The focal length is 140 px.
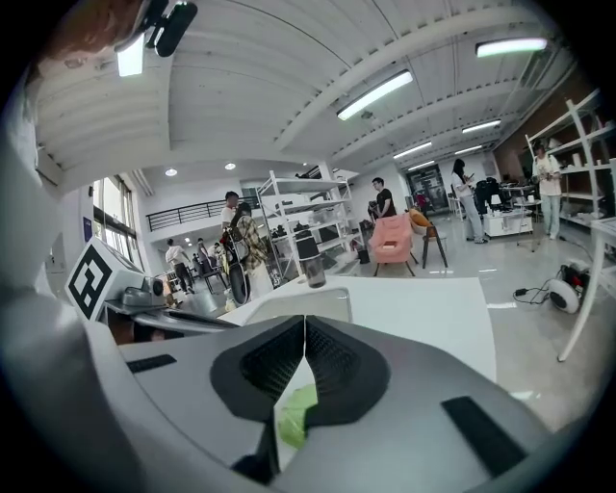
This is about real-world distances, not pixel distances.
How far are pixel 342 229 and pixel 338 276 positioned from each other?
2.889m

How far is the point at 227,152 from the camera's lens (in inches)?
82.58

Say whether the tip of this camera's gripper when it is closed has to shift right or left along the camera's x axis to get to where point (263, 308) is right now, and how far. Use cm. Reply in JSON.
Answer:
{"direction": "left", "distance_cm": 16.8}

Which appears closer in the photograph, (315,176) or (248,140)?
(248,140)

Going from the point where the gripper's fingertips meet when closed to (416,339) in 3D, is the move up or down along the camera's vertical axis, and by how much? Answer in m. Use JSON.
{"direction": "down", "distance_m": 0.135}

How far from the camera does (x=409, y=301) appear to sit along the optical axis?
0.333m

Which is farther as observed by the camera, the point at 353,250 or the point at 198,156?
the point at 353,250

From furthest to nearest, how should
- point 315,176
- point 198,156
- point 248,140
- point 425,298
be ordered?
1. point 315,176
2. point 248,140
3. point 198,156
4. point 425,298

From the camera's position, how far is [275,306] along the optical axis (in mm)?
538

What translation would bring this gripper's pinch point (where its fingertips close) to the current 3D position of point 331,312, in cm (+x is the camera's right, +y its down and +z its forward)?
(8.2, 15.1, 30.1)

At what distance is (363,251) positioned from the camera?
2950mm

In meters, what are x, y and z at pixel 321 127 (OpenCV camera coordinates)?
(0.315, -2.395, 2.512)

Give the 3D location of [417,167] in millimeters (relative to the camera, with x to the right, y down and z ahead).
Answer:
(4427, -3085, 4590)

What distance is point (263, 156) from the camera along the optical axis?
2533 mm

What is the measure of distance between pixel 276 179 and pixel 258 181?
7.048m

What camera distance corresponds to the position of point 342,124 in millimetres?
2508

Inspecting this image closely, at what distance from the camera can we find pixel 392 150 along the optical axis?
13.206 ft

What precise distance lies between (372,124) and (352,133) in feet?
1.694

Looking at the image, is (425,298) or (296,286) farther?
(296,286)

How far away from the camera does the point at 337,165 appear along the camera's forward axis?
4249 mm

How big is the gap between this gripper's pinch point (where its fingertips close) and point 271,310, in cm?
47.2

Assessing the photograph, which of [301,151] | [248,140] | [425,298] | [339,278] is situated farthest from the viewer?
[301,151]

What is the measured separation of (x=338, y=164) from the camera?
4255 millimetres

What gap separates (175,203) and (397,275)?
8.826 meters

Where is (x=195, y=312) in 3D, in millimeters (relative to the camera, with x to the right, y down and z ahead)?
(-1971, 1219, 2080)

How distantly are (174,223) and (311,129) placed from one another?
284.16 inches

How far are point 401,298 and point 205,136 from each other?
118.78 inches
